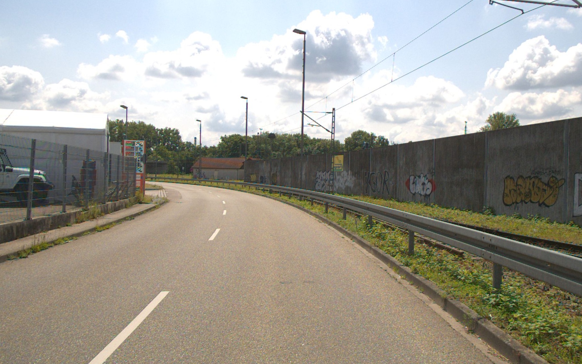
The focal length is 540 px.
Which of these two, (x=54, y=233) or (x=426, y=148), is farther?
(x=426, y=148)

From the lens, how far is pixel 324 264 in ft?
30.2

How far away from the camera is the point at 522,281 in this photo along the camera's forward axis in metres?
7.21

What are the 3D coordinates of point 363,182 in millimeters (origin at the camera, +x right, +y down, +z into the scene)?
(6272, 24, 46498)

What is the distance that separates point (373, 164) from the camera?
145 feet

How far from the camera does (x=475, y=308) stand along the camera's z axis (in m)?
5.49

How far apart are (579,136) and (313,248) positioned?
47.6 ft

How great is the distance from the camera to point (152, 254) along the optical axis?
10221 mm

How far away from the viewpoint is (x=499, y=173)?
25.9m

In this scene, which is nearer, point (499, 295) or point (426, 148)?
point (499, 295)

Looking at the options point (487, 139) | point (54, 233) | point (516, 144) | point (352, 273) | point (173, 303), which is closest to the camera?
point (173, 303)

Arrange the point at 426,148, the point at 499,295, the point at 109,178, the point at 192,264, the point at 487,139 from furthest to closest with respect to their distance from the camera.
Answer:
the point at 426,148 → the point at 487,139 → the point at 109,178 → the point at 192,264 → the point at 499,295

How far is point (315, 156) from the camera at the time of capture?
196 feet

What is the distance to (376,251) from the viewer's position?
10.7 m

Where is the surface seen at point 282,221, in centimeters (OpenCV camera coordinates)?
(-28, 122, 1742)

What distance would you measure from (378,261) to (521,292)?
9.14 feet

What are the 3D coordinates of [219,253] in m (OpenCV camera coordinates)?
(-1.37, 1.32, 10.42)

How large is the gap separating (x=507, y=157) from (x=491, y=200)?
2493mm

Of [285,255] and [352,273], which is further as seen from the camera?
[285,255]

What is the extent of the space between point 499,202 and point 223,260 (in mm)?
19801

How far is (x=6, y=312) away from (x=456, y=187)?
27066 millimetres

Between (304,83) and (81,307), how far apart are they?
28.4 metres

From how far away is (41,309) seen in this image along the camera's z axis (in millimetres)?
6096
